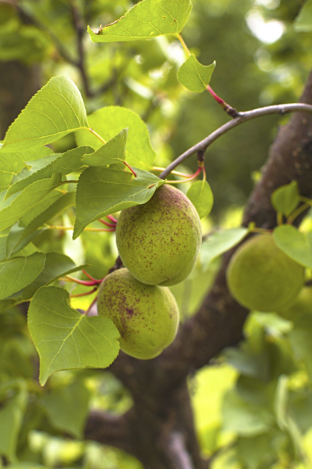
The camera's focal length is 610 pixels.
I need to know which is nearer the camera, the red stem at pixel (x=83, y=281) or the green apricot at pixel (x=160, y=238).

Pretty sure it's the green apricot.

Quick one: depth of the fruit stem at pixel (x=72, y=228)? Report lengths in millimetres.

Close to 292 mm.

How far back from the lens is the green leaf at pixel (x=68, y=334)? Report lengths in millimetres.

It's roughly 257 mm from the lens.

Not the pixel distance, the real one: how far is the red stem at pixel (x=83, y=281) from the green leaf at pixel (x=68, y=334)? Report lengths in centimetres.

Around 5.2 cm.

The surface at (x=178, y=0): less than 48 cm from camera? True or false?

true

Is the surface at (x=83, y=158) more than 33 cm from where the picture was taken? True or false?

false

